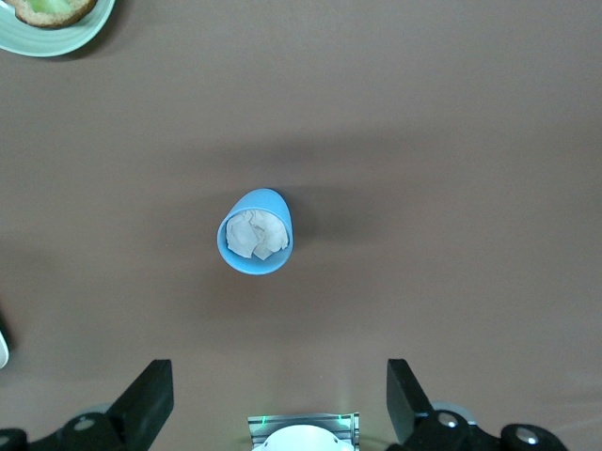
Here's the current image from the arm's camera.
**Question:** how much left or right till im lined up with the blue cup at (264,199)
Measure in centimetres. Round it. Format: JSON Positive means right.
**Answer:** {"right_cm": -3}

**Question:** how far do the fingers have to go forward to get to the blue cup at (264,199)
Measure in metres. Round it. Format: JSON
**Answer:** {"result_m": 0.25}

